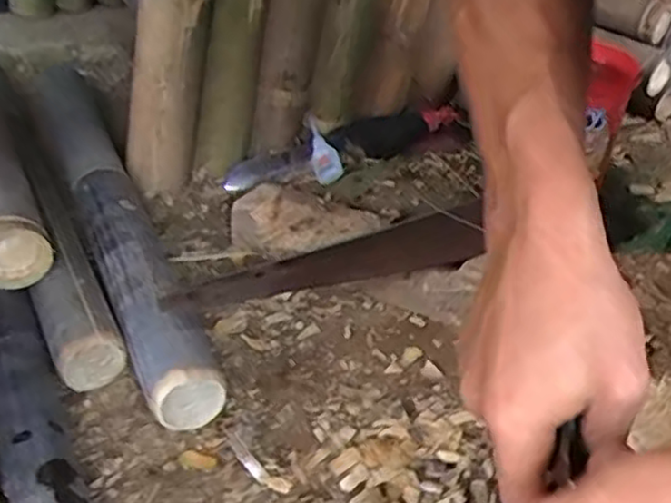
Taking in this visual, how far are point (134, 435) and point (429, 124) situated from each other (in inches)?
21.96

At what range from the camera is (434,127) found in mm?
929

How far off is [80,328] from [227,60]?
14.81 inches

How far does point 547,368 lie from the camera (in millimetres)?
280

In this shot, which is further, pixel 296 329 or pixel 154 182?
pixel 154 182

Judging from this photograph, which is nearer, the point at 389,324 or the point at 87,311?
the point at 87,311

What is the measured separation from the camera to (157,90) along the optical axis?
2.523 feet

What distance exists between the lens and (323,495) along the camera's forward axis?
519 mm

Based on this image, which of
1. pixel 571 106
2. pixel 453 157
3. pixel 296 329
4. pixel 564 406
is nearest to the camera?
pixel 564 406

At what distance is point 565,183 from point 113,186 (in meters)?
0.547

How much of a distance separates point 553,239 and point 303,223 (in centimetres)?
46.2

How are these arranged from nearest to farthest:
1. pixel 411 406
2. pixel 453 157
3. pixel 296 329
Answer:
pixel 411 406
pixel 296 329
pixel 453 157

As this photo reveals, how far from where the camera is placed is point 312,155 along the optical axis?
2.886ft

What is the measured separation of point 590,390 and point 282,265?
39.5 cm

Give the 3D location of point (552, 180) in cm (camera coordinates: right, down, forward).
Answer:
(9.2, -3.0, 30.0)

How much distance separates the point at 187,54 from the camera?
2.512 feet

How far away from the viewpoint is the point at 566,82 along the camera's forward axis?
1.067ft

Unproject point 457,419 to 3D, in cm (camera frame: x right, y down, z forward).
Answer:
(9.8, 13.5, 57.2)

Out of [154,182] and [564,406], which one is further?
[154,182]

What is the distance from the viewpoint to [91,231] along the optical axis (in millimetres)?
686

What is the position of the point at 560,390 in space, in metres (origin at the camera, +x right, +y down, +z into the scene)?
(0.090, 0.056, 0.281)

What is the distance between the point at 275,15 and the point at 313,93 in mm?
119

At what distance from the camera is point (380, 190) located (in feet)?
2.753
